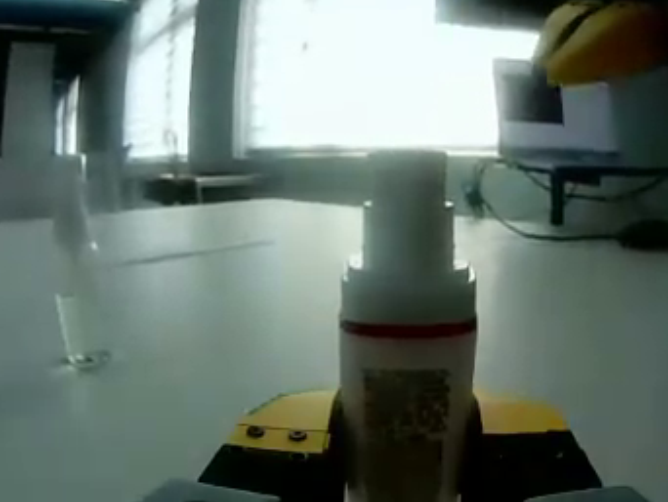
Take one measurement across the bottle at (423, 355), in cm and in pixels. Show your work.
Real size ≈ 2.7 cm
Opposite edges: (340, 355), (473, 355)
Size in the image = 473 − 340 = 133 px
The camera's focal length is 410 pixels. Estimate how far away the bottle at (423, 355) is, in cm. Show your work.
Distance from the camera = focal length × real size ÷ size in the image = 410 × 2.7 ÷ 133 = 8.3 cm
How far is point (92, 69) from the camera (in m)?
3.80
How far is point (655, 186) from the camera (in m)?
0.92
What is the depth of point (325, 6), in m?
1.81
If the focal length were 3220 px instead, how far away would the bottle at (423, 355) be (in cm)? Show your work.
Distance from the camera = focal length × real size ÷ size in the image = 3220 × 2.7 ÷ 133 = 65.4 cm
